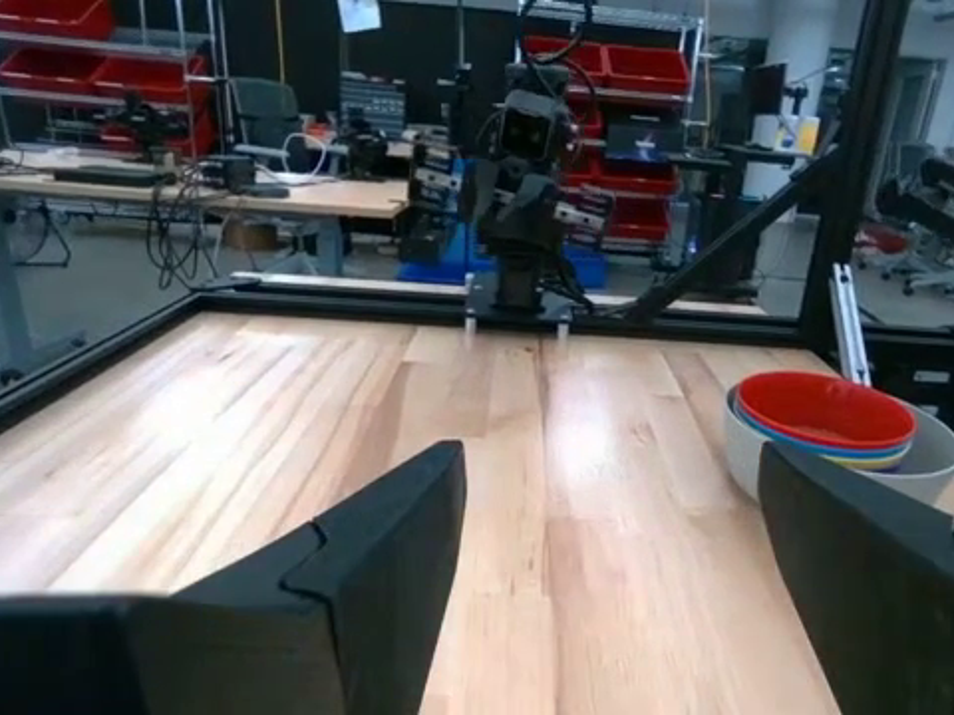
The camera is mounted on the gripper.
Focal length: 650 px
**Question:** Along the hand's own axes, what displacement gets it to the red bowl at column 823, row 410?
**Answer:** right 194 mm, down 147 mm, forward 358 mm

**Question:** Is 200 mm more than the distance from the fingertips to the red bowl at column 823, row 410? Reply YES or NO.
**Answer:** NO

